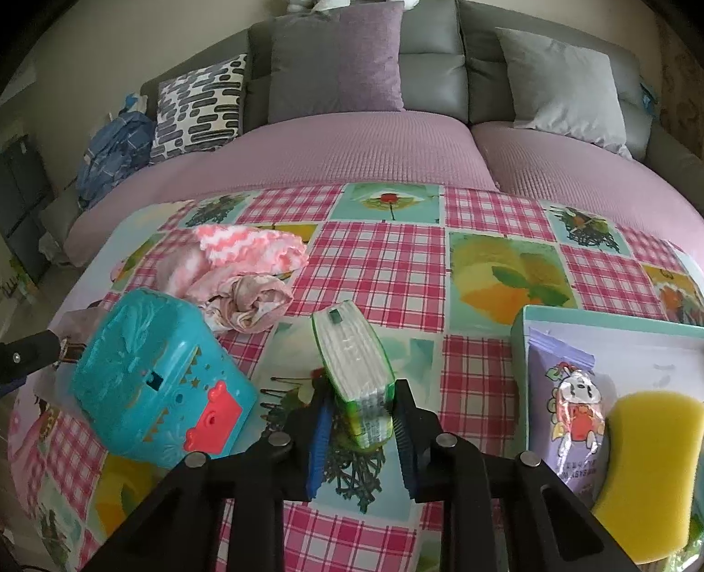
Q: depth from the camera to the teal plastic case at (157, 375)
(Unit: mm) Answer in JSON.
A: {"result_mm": 90}
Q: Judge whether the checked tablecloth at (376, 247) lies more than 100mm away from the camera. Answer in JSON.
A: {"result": true}
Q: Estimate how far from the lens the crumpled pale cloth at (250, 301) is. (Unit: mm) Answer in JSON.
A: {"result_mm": 186}
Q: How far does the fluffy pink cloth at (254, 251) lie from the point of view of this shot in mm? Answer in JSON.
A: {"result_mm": 221}
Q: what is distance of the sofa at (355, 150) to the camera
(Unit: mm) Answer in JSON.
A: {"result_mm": 463}
